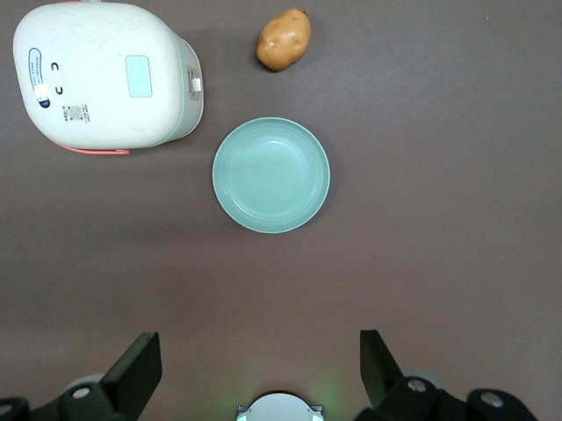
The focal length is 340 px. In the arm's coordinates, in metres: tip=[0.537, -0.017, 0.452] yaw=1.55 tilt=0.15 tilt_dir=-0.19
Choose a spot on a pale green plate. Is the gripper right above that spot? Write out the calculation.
Pale green plate: at (272, 174)
Going straight down, the gripper lands at: (286, 171)
Error right in the picture ≈ -0.024 m
Error up in the picture ≈ -0.005 m
Picture right, in the arm's axes = (cos(yaw), sin(yaw)) = (cos(1.55), sin(1.55)) = (0.021, 1.000)
Picture up, in the arm's axes = (-sin(yaw), cos(yaw)) = (-1.000, 0.021)
Move = error right × picture right + error up × picture up = -0.024 × (0.021, 1.000) + (-0.005) × (-1.000, 0.021) = (0.004, -0.024) m
New position = tip + move = (0.537, -0.017) + (0.004, -0.024) = (0.541, -0.041) m
Distance to move = √(0.004² + (-0.024)²) = 0.024 m
Lined up (within 0.02 m)? 0.024 ≥ 0.02, so no
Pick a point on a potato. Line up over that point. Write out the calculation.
Potato: at (284, 38)
Going straight down, the gripper lands at: (286, 171)
Error right in the picture ≈ 0.002 m
Error up in the picture ≈ 0.202 m
Picture right, in the arm's axes = (cos(yaw), sin(yaw)) = (cos(1.55), sin(1.55)) = (0.021, 1.000)
Picture up, in the arm's axes = (-sin(yaw), cos(yaw)) = (-1.000, 0.021)
Move = error right × picture right + error up × picture up = 0.002 × (0.021, 1.000) + 0.202 × (-1.000, 0.021) = (-0.202, 0.006) m
New position = tip + move = (0.537, -0.017) + (-0.202, 0.006) = (0.335, -0.011) m
Distance to move = √((-0.202)² + 0.006²) = 0.202 m
Lined up already (within 0.02 m)? 0.202 ≥ 0.02, so no
